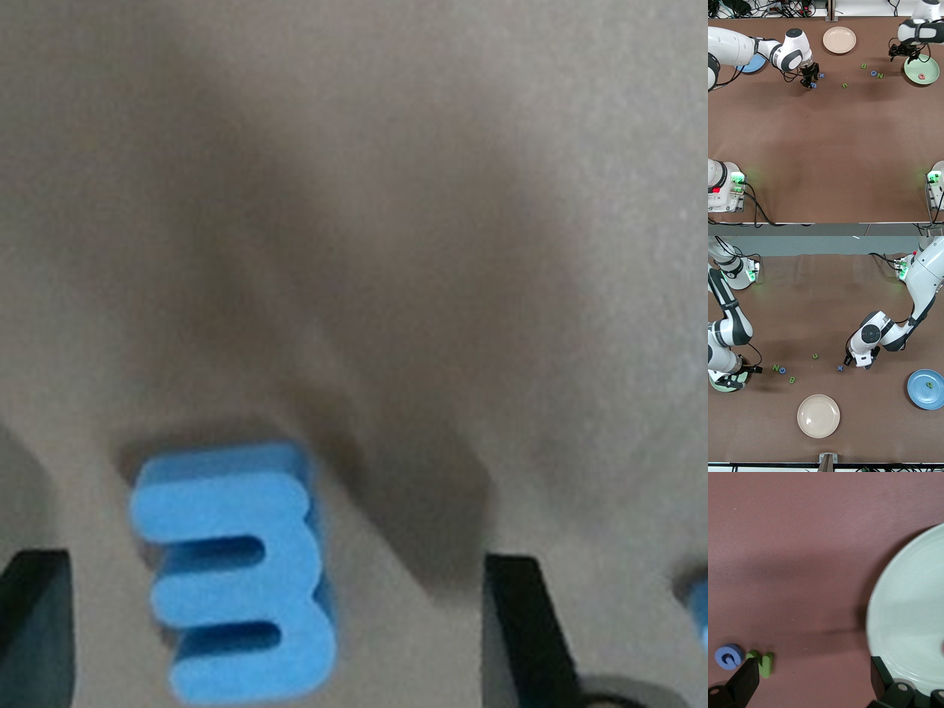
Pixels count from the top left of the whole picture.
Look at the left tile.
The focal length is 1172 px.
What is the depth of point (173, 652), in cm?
16.9
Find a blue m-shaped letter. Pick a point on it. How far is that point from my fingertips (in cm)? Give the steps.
Where the fingertips would meet: at (273, 653), depth ≈ 16.4 cm
Blue m-shaped letter: at (233, 576), depth ≈ 15.7 cm
Forward = object depth − fingertip depth = 15.7 − 16.4 = -0.7 cm
Right of the fingertips ≈ -0.5 cm
Down from the fingertips ≈ -1.3 cm
Total distance = √(forward² + right² + down²) = √((-0.7)² + (-0.5)² + (-1.3)²) = 1.6 cm
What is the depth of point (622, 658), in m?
0.168
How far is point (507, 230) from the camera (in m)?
0.147
